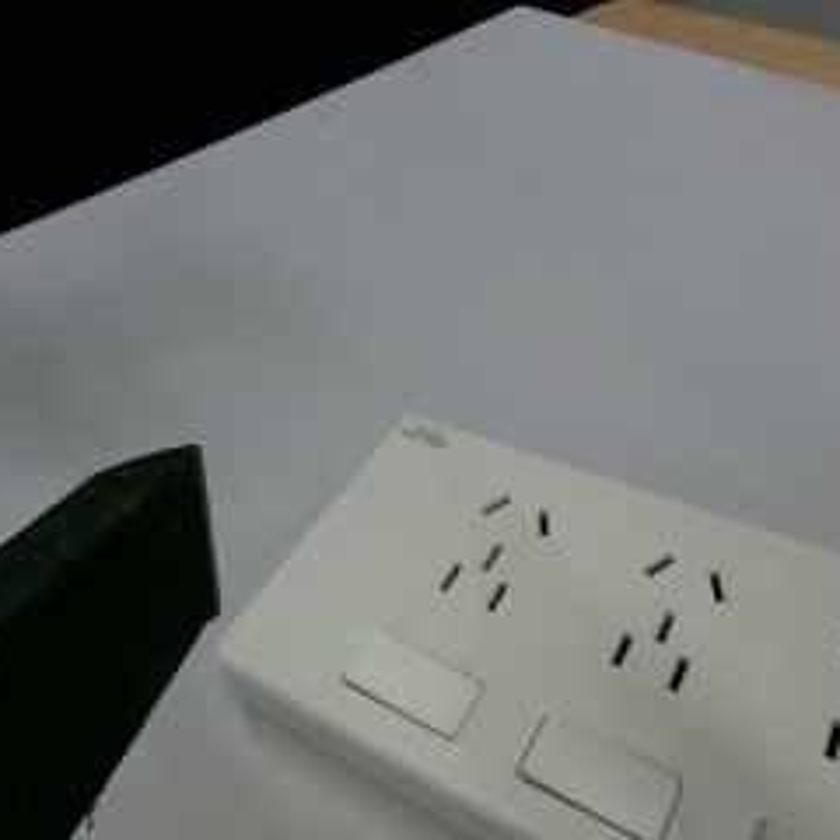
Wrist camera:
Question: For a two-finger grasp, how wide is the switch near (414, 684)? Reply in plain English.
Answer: Looks like 1.2 cm.

